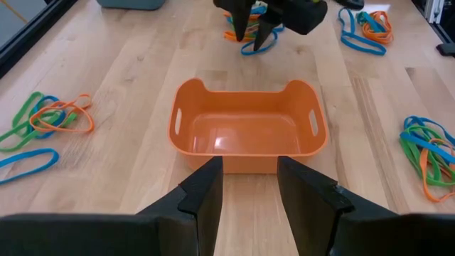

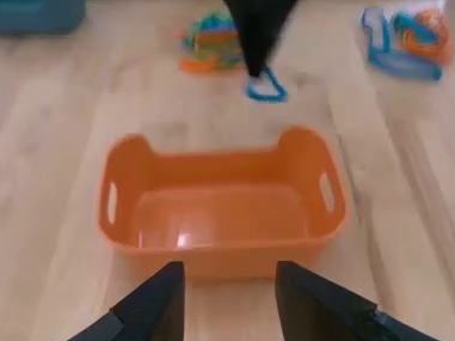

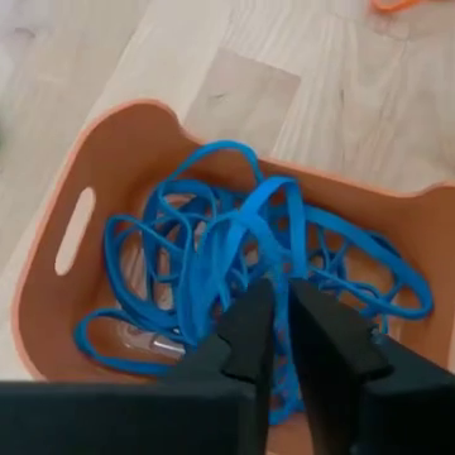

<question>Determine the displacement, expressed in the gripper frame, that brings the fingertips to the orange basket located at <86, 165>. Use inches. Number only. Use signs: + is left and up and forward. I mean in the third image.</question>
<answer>2.6, 1.1, 1.9</answer>
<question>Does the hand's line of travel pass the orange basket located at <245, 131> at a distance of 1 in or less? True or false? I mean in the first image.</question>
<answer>False</answer>
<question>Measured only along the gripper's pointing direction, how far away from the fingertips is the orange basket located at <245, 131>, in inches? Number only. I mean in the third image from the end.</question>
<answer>6.8</answer>
